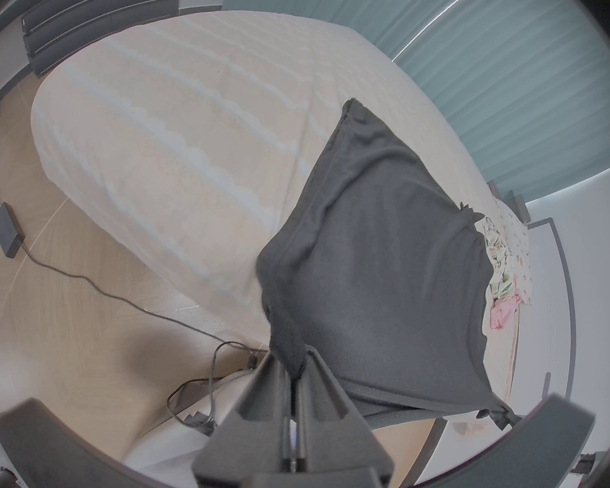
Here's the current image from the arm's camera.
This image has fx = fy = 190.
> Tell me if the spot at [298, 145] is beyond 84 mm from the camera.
Yes.
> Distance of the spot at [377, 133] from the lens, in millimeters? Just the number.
289
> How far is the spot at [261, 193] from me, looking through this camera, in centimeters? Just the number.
16.4
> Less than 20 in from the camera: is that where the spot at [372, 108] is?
Yes.
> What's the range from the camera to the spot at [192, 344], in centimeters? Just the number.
42.3
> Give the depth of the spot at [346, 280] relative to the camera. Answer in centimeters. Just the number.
16.2
